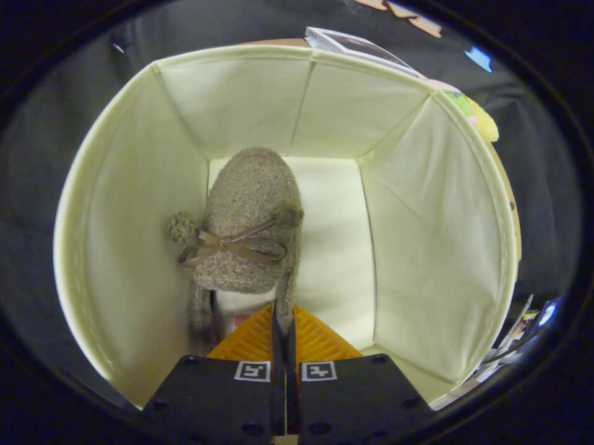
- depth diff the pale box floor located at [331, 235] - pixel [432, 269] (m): 0.086
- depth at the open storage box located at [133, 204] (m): 0.082
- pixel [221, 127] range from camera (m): 0.156
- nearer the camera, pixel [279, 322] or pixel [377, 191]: pixel [279, 322]
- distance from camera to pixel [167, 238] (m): 0.118
